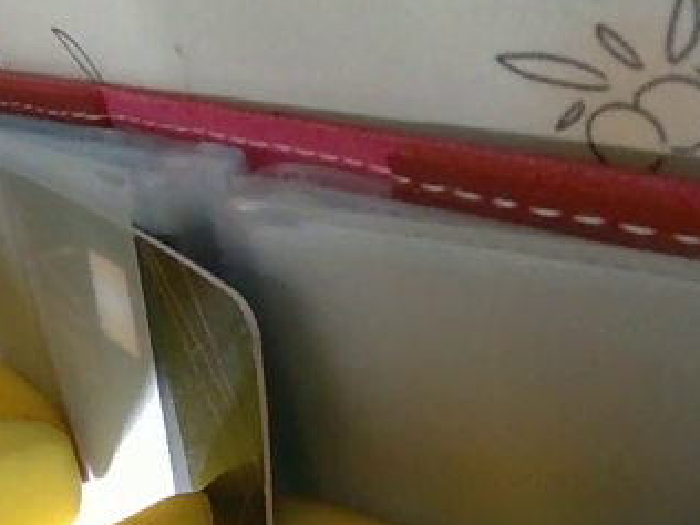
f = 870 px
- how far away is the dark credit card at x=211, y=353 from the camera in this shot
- ~8.6 cm.
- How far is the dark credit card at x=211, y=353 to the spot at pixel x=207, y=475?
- ~1.8 cm.
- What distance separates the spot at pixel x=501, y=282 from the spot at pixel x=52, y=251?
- ~6.2 cm.
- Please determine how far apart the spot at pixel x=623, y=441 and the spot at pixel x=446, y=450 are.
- ~1.6 cm.
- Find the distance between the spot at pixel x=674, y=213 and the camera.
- ~5.7 cm.
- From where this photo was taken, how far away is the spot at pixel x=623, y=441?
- ~6.5 cm.
